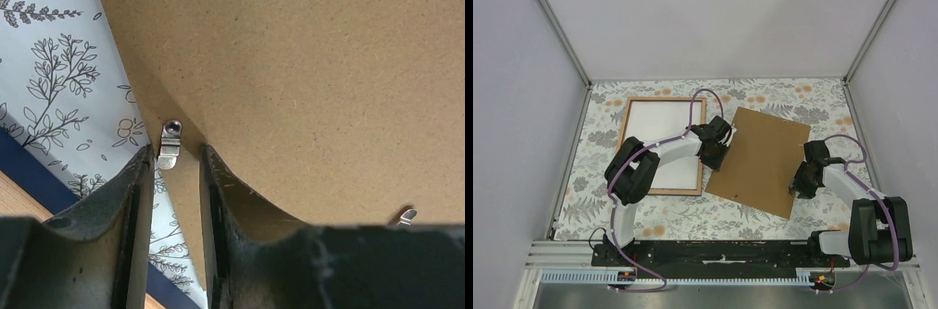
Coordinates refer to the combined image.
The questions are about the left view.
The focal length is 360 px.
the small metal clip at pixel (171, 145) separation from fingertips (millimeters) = 5
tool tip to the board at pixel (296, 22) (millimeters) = 69
